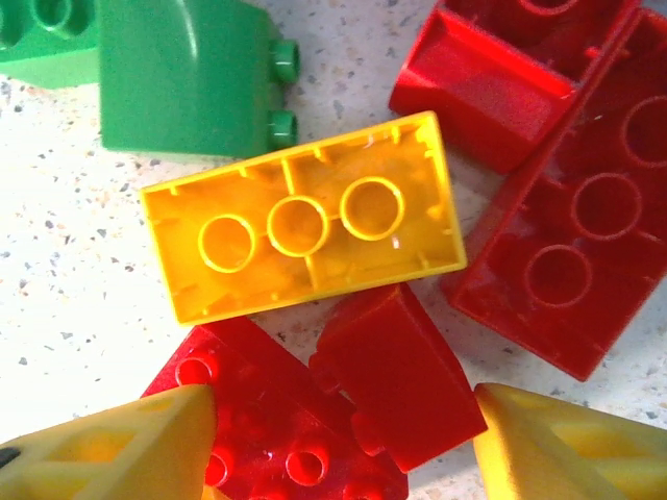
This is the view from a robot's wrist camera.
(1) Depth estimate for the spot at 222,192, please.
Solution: roughly 8.9 cm
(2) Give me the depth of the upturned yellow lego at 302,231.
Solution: roughly 8.9 cm
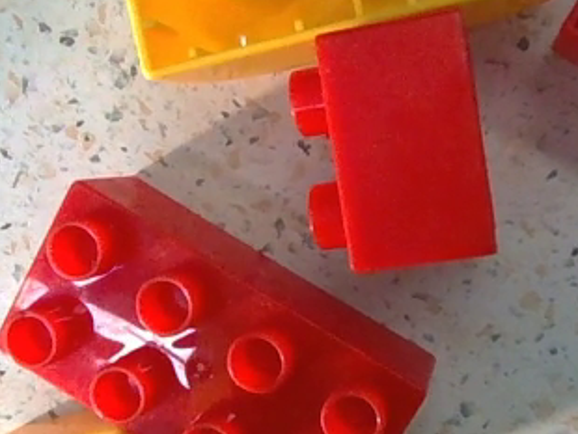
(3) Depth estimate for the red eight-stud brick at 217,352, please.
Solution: roughly 11.3 cm
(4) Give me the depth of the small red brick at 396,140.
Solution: roughly 9.2 cm
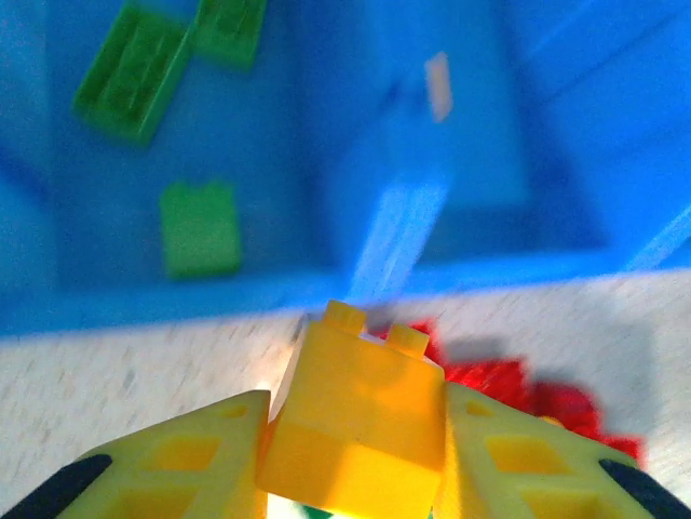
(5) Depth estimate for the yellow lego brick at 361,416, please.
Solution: roughly 7.6 cm
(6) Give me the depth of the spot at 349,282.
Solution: roughly 17.1 cm
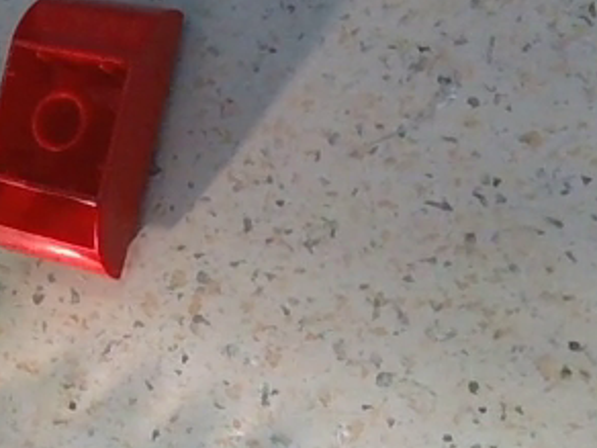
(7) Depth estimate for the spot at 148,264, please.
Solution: roughly 18.5 cm
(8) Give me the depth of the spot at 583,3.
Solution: roughly 16.9 cm
